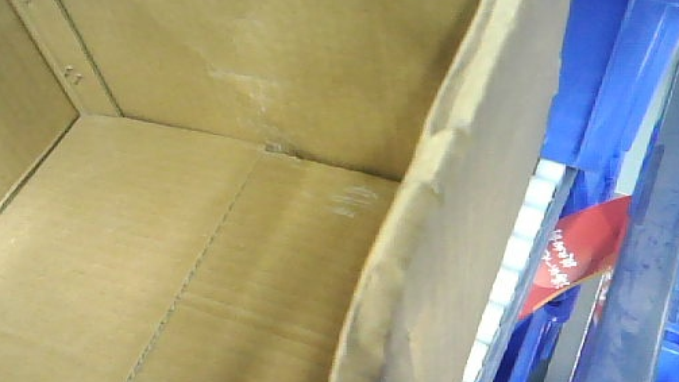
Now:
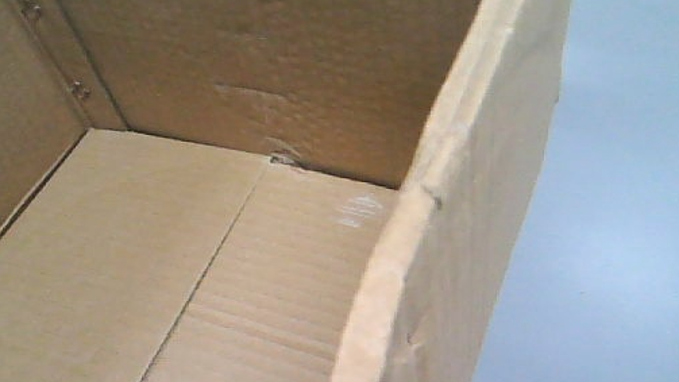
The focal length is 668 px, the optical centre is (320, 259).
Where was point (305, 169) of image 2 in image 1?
[300, 158]
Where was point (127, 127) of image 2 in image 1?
[120, 113]
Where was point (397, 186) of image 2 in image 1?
[395, 179]
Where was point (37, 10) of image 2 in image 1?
out of view
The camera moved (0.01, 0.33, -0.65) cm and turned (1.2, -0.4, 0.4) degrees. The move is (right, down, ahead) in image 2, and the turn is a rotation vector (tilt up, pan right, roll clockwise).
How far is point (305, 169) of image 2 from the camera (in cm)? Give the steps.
Same point in image 1: (300, 158)
Lens distortion: small
With the camera's turn undone = (300, 158) rotated by (-1.2, 0.4, -0.4) degrees = (304, 172)
Shift in y = 172 − 169 = 3 px, too small to triangulate
Depth ≈ 38.5 cm
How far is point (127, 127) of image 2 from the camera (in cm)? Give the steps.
Same point in image 1: (120, 113)
Lens distortion: small
With the camera's turn undone = (120, 113) rotated by (-1.2, 0.4, -0.4) degrees = (125, 129)
Shift in x = 125 − 127 = -2 px, too small to triangulate
Depth ≈ 41.3 cm
